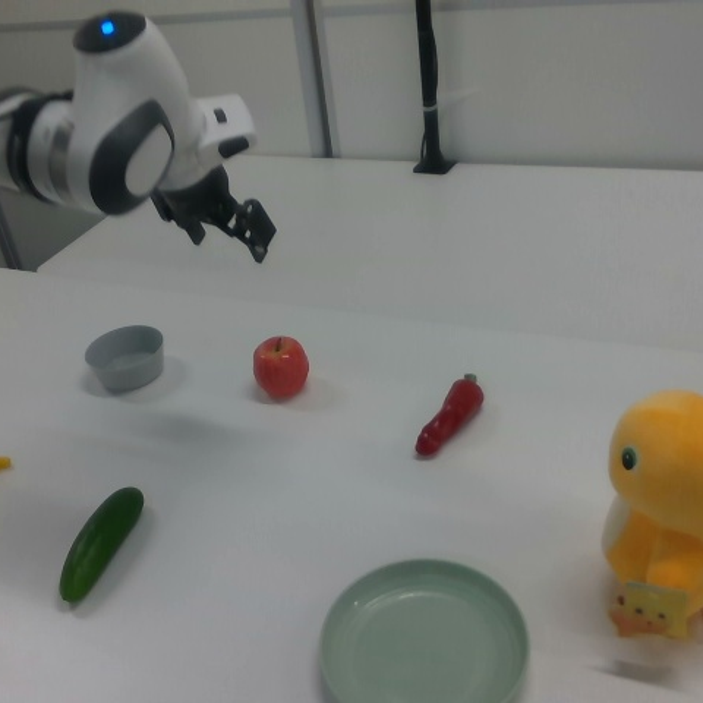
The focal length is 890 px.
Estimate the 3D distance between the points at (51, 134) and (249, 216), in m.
0.251
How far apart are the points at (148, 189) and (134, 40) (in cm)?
13.4
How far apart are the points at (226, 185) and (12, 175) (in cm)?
24.1
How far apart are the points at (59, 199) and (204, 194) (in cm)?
17.6
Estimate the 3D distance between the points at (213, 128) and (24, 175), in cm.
20.0
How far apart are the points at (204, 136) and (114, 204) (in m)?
0.142
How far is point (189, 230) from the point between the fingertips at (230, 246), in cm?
5.4
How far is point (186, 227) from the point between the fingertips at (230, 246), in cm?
5.9
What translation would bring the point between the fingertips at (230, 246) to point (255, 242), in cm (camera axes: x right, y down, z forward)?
3.5, 0.2, -6.2
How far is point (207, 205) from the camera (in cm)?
98.1
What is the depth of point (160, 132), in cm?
83.2
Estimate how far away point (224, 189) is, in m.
0.990
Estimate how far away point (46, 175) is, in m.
0.822
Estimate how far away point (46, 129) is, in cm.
81.7
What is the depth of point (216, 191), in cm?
97.7
